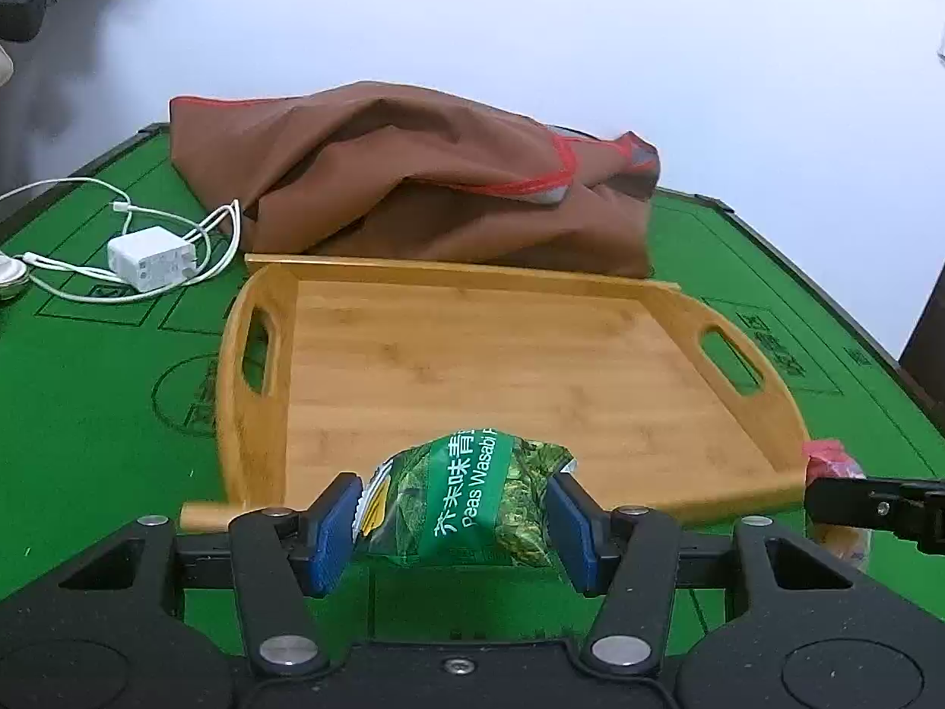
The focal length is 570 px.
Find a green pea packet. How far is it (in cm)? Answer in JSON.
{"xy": [463, 504], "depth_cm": 14.0}
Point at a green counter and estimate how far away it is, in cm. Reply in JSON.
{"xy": [43, 462], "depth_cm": 23.9}
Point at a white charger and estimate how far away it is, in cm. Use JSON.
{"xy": [150, 255], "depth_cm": 37.6}
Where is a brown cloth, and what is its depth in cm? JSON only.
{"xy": [410, 172], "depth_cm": 39.0}
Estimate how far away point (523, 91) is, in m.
0.82
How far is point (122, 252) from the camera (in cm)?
37.7
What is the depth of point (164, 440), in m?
0.28
